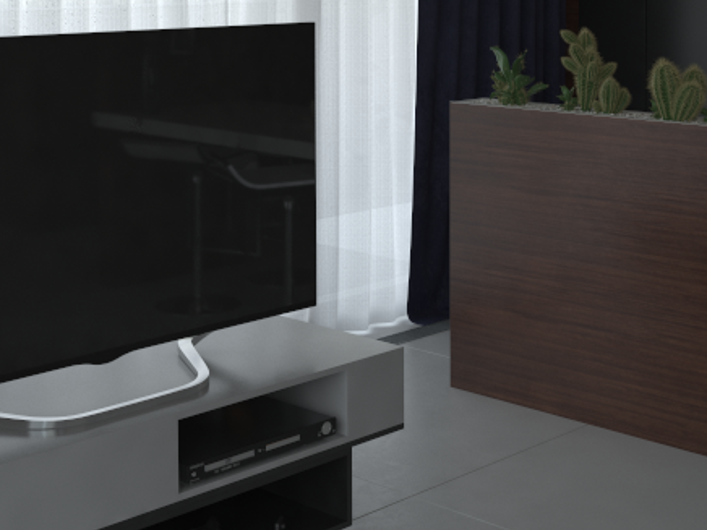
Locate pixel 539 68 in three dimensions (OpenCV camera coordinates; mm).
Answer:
(800, -837, 6110)

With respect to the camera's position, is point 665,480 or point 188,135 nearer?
point 188,135

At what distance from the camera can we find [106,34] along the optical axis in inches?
121

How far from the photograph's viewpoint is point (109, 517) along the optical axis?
3.02 metres

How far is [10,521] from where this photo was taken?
9.39 feet

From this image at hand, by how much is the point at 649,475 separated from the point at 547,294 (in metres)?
0.71

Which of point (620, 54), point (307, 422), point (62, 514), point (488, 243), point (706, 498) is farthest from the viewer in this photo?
point (620, 54)

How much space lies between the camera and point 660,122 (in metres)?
4.16

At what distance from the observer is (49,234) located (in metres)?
3.05

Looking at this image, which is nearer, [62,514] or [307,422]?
[62,514]

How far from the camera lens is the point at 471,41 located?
18.9 feet

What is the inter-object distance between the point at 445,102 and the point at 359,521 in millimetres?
2312

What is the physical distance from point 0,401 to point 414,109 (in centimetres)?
276

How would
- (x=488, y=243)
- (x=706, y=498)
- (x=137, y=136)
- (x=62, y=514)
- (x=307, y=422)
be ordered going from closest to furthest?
1. (x=62, y=514)
2. (x=137, y=136)
3. (x=307, y=422)
4. (x=706, y=498)
5. (x=488, y=243)

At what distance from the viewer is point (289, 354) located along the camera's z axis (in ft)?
11.5

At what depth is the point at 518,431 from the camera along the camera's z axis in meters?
4.49

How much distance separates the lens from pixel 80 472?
2.95 m

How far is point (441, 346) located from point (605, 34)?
1.61 m

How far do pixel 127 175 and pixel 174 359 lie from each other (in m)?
0.53

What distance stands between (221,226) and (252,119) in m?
0.26

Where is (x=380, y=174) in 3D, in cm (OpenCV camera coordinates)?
(10, -35, 562)

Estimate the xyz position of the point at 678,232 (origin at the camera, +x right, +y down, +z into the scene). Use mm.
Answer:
(951, -91, 4185)

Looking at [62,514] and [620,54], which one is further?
[620,54]
